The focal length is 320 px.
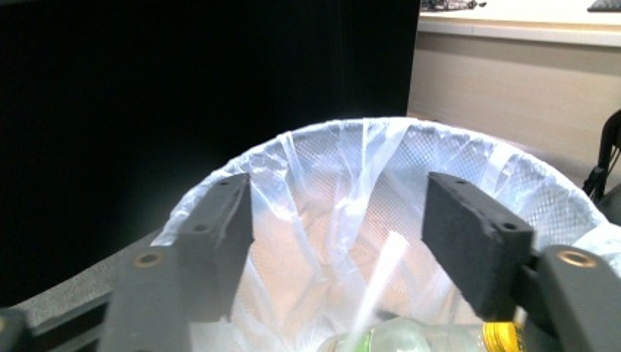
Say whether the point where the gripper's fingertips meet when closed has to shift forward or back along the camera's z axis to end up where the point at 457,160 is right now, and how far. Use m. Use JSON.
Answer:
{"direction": "forward", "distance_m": 0.129}

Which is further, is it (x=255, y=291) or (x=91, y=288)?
(x=91, y=288)

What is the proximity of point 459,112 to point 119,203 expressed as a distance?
60.51 inches

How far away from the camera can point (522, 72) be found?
50.42 inches

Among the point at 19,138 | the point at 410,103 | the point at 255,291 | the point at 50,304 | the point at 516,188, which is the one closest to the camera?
the point at 516,188

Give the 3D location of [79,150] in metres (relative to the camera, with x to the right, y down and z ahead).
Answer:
(-0.723, -0.079, 0.993)

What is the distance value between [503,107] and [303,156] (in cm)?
144.4

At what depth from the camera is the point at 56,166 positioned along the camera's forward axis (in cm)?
97.7

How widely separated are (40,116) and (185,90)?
412 mm

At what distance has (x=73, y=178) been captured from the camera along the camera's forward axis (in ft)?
3.342

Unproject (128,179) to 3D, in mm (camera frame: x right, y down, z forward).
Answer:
(-645, 14, 1125)

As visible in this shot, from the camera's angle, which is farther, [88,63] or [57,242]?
[57,242]

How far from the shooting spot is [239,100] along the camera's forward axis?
123.4 cm

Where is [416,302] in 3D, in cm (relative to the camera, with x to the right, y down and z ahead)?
(10.6, 12.7, 31.6)

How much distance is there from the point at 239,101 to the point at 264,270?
41.69 inches

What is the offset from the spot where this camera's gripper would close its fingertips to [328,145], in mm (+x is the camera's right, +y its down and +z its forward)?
(8, -32, 166)

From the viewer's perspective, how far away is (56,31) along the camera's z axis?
2.773ft

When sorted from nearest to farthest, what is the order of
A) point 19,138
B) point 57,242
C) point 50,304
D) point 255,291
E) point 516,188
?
point 516,188, point 255,291, point 19,138, point 57,242, point 50,304

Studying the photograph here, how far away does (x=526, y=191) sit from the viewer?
0.195m

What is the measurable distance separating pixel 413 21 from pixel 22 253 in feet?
5.183

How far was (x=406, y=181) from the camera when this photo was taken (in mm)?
279

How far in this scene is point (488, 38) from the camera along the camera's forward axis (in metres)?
1.309

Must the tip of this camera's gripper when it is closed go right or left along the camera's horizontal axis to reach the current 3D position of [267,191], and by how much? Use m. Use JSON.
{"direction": "left", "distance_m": 0.043}

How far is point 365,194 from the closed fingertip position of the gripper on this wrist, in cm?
17.8

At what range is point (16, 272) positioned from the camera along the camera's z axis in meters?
1.052

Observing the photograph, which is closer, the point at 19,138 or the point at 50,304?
the point at 19,138

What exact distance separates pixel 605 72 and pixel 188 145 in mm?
1502
